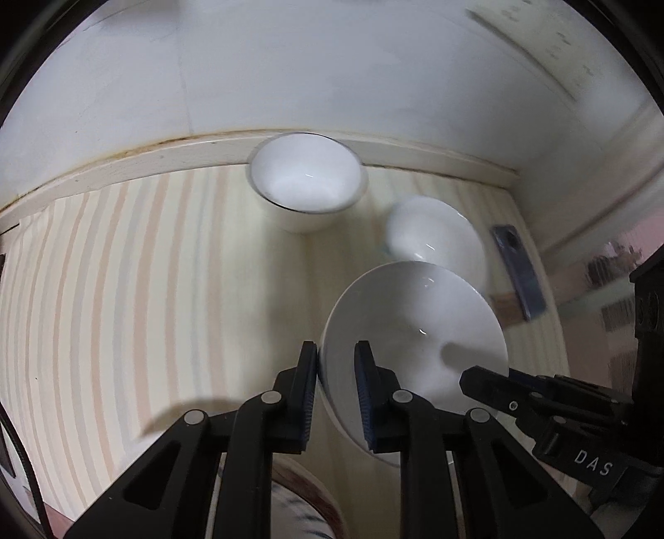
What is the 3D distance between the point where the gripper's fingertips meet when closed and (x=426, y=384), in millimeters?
64

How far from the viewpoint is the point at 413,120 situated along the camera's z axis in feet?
0.938

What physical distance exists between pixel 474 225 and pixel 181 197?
417 millimetres

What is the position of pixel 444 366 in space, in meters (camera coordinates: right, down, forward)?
(0.068, 0.052, 0.140)

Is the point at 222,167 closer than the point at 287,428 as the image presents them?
No

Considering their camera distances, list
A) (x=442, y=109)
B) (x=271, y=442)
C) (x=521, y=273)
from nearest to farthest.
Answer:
(x=271, y=442) → (x=442, y=109) → (x=521, y=273)

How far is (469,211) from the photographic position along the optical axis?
0.359m

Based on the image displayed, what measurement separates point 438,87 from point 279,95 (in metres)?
0.194

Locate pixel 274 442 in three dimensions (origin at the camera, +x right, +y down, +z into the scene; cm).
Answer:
(-1.7, 4.6, 6.1)

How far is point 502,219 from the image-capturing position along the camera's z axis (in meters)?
0.380

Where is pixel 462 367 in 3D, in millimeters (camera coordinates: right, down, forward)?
(79, 53, 136)

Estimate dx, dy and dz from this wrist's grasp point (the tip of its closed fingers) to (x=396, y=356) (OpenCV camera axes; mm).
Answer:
(37, 10, 14)

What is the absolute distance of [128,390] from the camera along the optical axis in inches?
6.81

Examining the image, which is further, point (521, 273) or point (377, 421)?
point (521, 273)

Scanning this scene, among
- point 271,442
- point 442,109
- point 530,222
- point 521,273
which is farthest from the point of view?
point 530,222

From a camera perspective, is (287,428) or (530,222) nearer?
(287,428)

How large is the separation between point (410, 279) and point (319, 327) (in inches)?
4.78

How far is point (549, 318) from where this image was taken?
327mm

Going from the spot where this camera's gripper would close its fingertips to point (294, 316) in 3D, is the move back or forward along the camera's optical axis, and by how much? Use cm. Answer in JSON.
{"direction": "forward", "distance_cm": 11.0}

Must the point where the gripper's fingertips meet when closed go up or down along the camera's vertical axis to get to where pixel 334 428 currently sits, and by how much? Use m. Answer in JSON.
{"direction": "down", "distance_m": 0.101}

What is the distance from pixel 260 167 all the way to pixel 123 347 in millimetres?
247

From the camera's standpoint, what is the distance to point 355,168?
0.829 feet

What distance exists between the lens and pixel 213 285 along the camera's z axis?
9.17 inches

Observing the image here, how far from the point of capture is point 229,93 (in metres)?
0.209

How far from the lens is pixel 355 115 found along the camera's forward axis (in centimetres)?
27.3

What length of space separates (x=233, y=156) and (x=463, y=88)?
0.315 metres

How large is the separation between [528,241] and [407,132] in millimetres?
312
